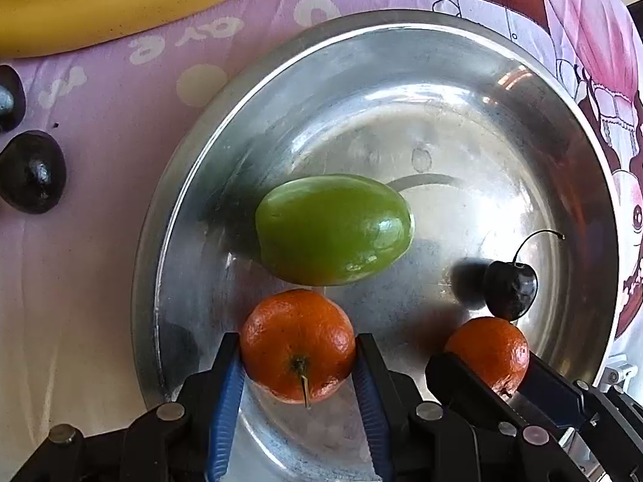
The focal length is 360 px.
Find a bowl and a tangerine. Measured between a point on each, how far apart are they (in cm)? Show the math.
Bowl: pixel (190, 175), depth ≈ 9.9 cm
Tangerine: pixel (298, 345), depth ≈ 10.4 cm
Offset in the image plane ≈ 5.8 cm
Depth offset = 10.4 − 9.9 = 0.5 cm
Total distance = √(offset in the image plane² + depth offset²) = √(5.8² + 0.5²) = 5.8 cm
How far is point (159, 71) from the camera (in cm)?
12.4
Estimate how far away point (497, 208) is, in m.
0.158
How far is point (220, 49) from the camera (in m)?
0.127
